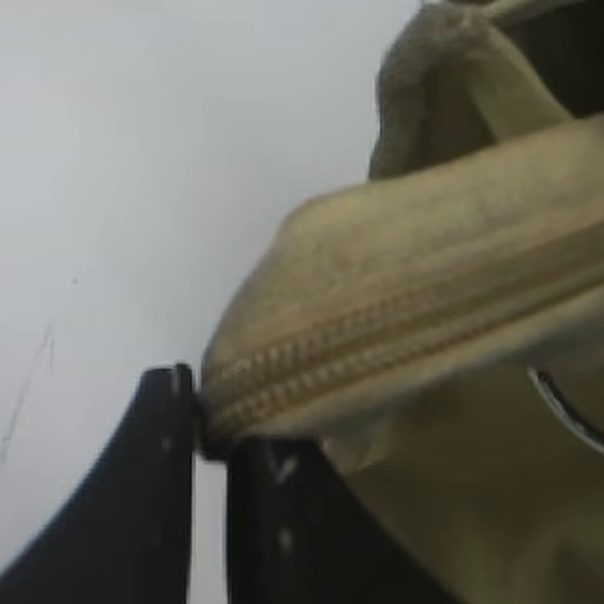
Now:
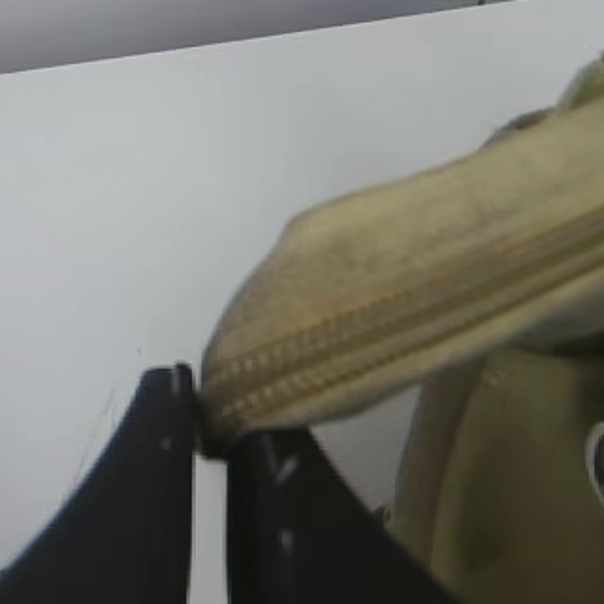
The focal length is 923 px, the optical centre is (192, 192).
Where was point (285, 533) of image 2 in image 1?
on the gripper
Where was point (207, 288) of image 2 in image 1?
[145, 216]
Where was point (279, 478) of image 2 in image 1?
on the gripper
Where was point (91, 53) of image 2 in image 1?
out of view
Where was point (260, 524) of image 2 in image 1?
on the gripper
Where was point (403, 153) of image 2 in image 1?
[340, 56]
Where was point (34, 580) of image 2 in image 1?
on the gripper
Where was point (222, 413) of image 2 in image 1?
on the gripper
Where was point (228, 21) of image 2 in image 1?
out of view
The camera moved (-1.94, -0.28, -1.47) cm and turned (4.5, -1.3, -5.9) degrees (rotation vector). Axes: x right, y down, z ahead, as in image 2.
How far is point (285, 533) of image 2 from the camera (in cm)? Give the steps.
In image 1: it moves with the camera, so can't triangulate
Depth by eye ≈ 8.0 cm
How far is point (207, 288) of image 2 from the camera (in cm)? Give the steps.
In image 1: (145, 216)
Lens distortion: small
With the camera's turn undone = (145, 216) rotated by (-4.5, 1.3, 5.9) degrees = (160, 285)
Disparity in x = 160 − 207 = -47 px
Pixels from centre = 160 − 192 = -32 px
Depth = (focal length × move right − pixels from centre × move ahead) / disparity = (923 × (-1.94) − (-32) × (-1.47)) / (-47) = (-1790.62 − 47.04) / (-47) = -1837.66 / (-47) = 39.1 cm
